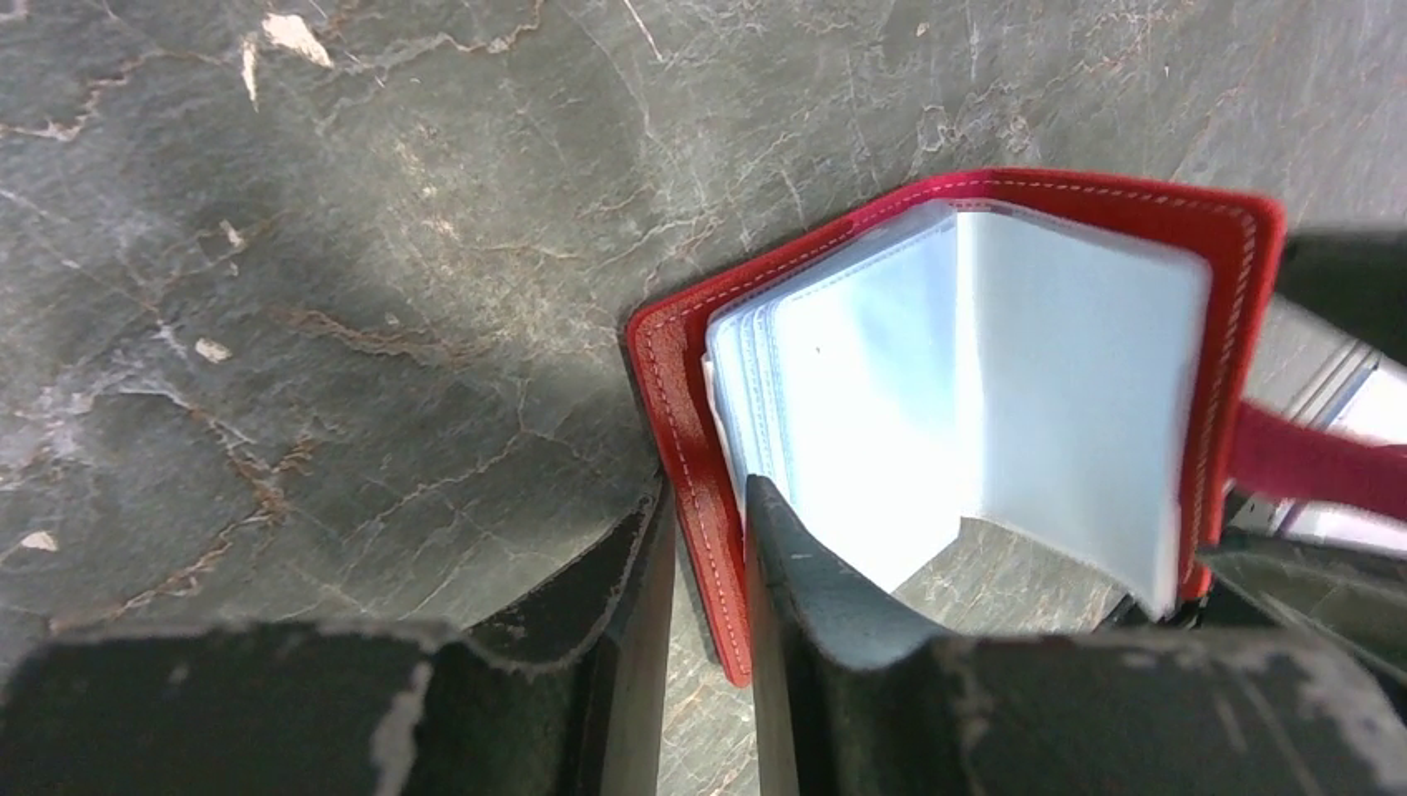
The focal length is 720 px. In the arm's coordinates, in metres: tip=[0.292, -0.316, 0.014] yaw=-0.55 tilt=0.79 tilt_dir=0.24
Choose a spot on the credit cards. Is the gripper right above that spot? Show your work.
Credit cards: at (863, 415)
Spot straight below the gripper: (700, 486)
Offset right in the image ≈ 0.041 m
Offset up in the image ≈ 0.008 m
Image right, in the arm's axes = (cos(yaw), sin(yaw)) = (cos(-0.55), sin(-0.55)) = (0.853, -0.523)
Image up, in the arm's axes = (-sin(yaw), cos(yaw)) = (0.523, 0.853)
Move = offset right × image right + offset up × image up = 0.041 × (0.853, -0.523) + 0.008 × (0.523, 0.853) = (0.039, -0.015) m
New position = tip + move = (0.292, -0.316) + (0.039, -0.015) = (0.331, -0.331) m
Length of the move = √(0.039² + (-0.015)²) = 0.042 m
Lined up (within 0.02 m)? 0.042 ≥ 0.02, so no
